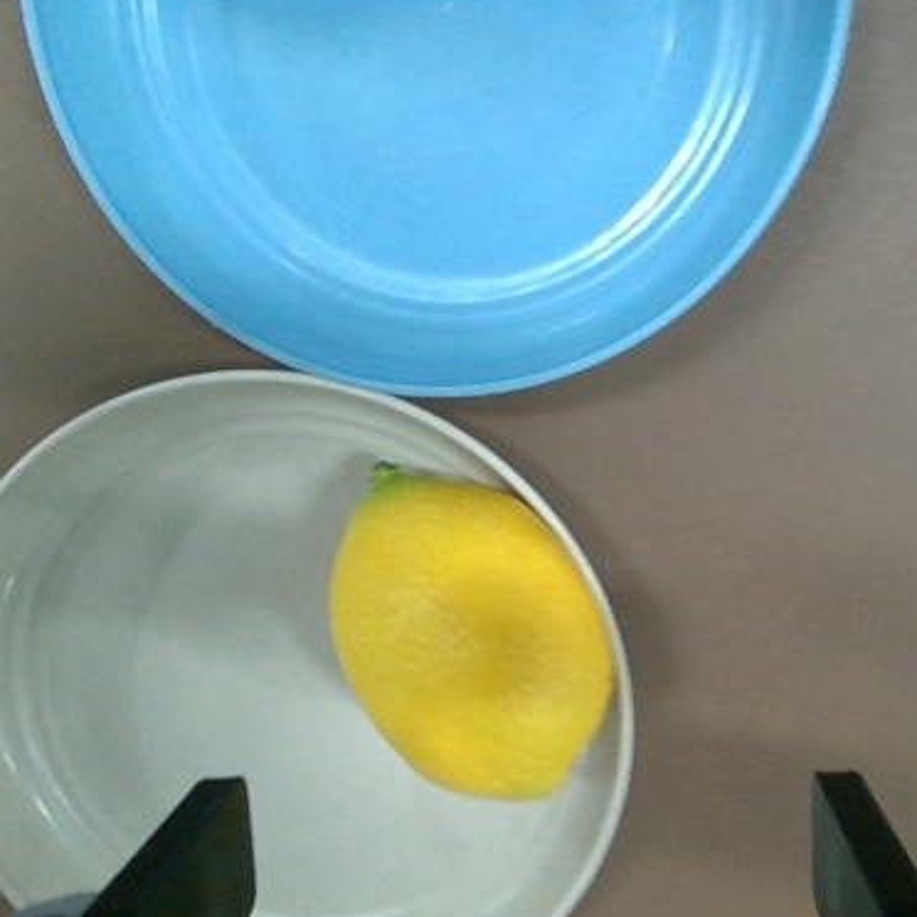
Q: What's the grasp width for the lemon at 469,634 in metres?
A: 0.070
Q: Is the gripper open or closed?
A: It is open.
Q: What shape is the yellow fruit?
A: It is a rounded oval that narrows toward its ends.
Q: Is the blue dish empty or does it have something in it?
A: The part of the blue dish that is in view is empty.
